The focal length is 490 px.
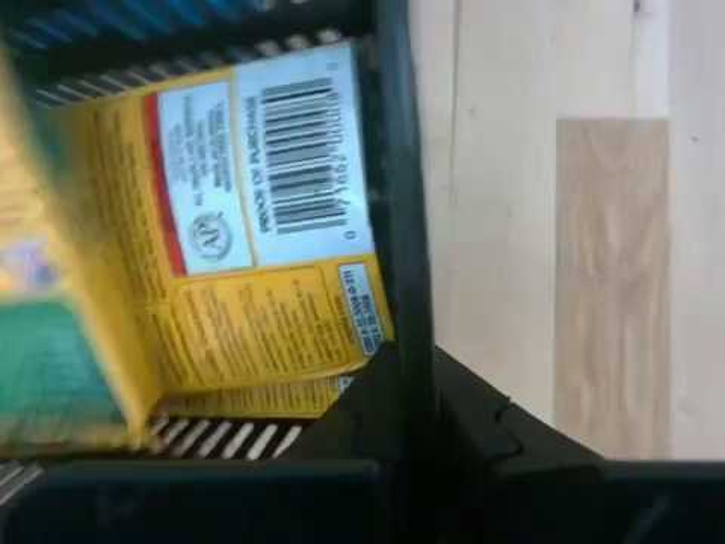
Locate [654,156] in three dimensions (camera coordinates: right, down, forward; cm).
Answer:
(12.1, -4.8, 20.1)

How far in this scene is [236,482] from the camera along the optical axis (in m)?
0.034

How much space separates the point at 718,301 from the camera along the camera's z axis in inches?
7.68

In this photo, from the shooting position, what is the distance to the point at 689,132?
0.658 feet

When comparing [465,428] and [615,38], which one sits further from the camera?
[615,38]

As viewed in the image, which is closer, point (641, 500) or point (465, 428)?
point (641, 500)

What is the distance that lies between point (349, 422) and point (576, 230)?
0.543ft

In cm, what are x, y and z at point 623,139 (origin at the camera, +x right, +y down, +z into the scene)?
(10.9, -5.5, 20.2)

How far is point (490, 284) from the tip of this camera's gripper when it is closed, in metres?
0.103

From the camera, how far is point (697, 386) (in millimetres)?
194

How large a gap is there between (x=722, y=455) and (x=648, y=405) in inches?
1.34

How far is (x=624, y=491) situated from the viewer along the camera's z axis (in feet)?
0.114

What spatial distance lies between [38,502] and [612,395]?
0.206 m

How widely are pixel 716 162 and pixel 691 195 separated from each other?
0.017 m

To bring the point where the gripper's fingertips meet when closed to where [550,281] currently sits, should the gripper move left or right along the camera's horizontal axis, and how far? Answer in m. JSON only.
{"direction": "right", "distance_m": 0.067}

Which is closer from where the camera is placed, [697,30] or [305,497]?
[305,497]

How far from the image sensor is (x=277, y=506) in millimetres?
35

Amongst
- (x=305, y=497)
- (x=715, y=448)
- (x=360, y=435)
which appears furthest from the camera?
(x=715, y=448)

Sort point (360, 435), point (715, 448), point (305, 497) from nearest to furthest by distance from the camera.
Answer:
point (305, 497)
point (360, 435)
point (715, 448)

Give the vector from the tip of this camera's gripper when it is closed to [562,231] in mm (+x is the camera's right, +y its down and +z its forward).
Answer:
(72, -37, 92)

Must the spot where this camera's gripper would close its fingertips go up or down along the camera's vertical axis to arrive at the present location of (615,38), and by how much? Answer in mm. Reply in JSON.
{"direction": "up", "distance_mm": 119}

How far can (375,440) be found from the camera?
62 mm

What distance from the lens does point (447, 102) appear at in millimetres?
209

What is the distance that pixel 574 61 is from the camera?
20.6cm

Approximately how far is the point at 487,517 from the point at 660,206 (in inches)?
7.34

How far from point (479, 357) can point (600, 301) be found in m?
0.054

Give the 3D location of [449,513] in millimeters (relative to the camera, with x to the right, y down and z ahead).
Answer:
(13, 37, 74)
